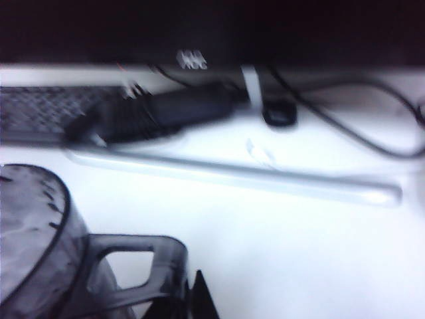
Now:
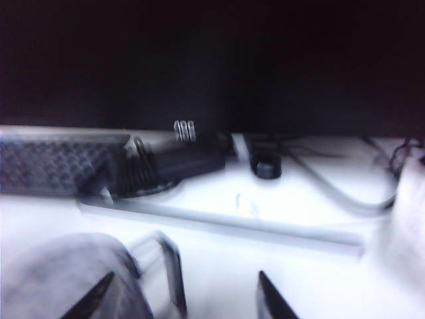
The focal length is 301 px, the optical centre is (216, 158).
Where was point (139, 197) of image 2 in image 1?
[135, 143]
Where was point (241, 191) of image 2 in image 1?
[252, 138]
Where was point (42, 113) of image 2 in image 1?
[20, 41]
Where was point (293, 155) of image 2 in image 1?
[309, 103]
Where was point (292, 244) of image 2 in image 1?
[315, 191]
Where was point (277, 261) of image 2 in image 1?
[299, 208]
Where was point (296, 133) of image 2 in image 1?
[327, 58]
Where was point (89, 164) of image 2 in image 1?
[77, 107]
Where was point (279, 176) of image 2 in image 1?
[294, 123]
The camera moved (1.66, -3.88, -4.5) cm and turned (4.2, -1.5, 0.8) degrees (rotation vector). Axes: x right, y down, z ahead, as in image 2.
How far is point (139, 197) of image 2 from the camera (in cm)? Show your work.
Same point in image 1: (135, 143)
Lens distortion: small
With the camera's turn undone = (135, 143) rotated by (-4.2, 1.5, -0.8) degrees = (143, 166)
Disparity in y = 166 − 197 = -31 px
Pixels from centre = 166 − 158 = 8 px
Depth = (focal length × move down − pixels from centre × move ahead) / disparity = (301 × (-3.88) − 8 × (-4.5)) / (-31) = (-1167.88 − (-36)) / (-31) = -1131.88 / (-31) = 36.5 cm
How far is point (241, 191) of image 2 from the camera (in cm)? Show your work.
Same point in image 1: (252, 138)
Lens distortion: small
With the camera's turn undone = (252, 138) rotated by (-4.2, 1.5, -0.8) degrees = (260, 160)
Disparity in y = 160 − 191 = -31 px
Pixels from centre = 160 − 158 = 2 px
Depth = (focal length × move down − pixels from centre × move ahead) / disparity = (301 × (-3.88) − 2 × (-4.5)) / (-31) = (-1167.88 − (-9)) / (-31) = -1158.88 / (-31) = 37.4 cm
